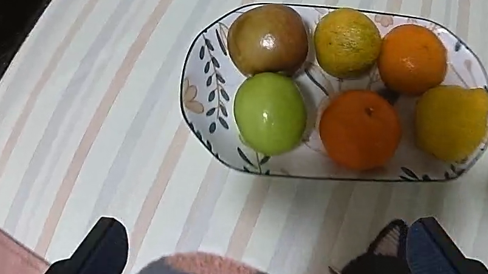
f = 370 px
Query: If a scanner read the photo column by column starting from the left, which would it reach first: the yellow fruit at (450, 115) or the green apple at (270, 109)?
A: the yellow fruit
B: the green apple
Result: B
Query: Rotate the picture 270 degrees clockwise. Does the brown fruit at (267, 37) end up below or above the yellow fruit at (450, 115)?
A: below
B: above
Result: A
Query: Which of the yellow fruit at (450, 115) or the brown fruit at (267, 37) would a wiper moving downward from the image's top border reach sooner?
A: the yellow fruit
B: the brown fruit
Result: B
